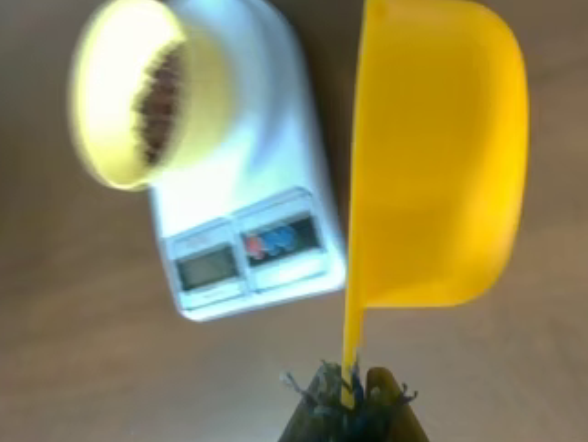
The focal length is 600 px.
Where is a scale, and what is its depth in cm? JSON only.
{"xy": [243, 207], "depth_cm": 39.2}
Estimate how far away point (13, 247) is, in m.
0.624
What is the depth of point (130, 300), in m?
0.500
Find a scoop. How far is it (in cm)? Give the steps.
Location: (442, 99)
Edges: (350, 185), (520, 194)
Apparent span = sqrt((520 - 350)**2 + (194 - 185)**2) = 170 px
Actual span ~ 3.0 cm
Distance from the camera = focal length * actual span / apparent span = 600 * 3.0 / 170 = 10.6 cm
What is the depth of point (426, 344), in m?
0.336
